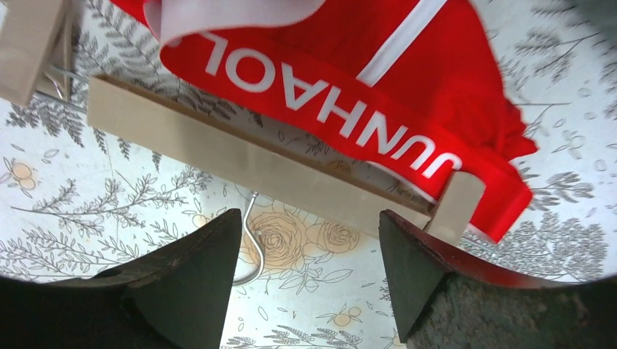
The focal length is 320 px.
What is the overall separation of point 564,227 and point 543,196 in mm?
30

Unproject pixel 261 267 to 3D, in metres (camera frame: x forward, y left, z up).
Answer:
(0.208, 0.033, -0.059)

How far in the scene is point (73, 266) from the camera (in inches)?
7.97

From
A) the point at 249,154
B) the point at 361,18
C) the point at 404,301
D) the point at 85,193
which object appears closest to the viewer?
the point at 404,301

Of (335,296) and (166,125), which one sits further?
(335,296)

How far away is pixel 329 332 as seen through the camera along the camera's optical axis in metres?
0.23

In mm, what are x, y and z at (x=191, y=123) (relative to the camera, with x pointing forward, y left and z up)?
(157, 60, 27)

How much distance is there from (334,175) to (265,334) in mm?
134

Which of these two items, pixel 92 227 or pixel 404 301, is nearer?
pixel 404 301

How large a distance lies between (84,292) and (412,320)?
0.09 meters

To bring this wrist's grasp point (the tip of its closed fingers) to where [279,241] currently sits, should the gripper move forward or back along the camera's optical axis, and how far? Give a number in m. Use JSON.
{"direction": "forward", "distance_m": 0.053}

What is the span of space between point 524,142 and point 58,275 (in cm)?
29.2

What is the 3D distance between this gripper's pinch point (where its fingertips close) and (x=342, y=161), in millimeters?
51

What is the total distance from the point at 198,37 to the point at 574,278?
0.921 feet

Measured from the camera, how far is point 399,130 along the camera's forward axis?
0.16 metres

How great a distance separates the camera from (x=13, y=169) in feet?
0.60

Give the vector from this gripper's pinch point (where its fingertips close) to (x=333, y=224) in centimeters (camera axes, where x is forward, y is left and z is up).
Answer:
(5.1, -1.5, -1.2)

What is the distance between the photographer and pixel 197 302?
92 millimetres

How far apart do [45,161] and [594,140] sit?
1.077 ft

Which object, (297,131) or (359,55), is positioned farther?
(297,131)

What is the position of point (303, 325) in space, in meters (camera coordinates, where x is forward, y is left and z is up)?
(0.223, 0.006, -0.104)

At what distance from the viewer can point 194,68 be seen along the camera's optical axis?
141 millimetres

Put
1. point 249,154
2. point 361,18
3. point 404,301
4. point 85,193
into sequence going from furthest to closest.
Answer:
point 85,193
point 249,154
point 361,18
point 404,301

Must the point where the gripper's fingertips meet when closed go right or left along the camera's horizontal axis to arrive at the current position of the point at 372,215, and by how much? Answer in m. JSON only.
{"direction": "right", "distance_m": 0.035}

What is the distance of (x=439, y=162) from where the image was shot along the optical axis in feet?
0.56

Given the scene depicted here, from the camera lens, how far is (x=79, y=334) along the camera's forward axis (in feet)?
0.17

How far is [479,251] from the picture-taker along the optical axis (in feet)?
0.69
